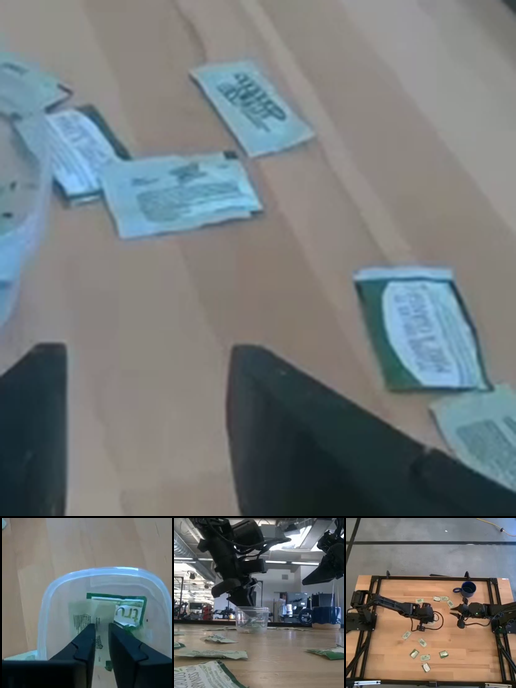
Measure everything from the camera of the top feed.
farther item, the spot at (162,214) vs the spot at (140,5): the spot at (140,5)
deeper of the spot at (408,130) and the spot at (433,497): the spot at (408,130)
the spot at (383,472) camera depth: 7.2 cm
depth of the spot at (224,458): 25.1 cm
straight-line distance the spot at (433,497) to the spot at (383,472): 0.5 cm
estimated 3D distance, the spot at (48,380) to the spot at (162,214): 22.8 cm
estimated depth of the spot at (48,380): 8.5 cm
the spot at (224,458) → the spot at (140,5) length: 24.8 cm
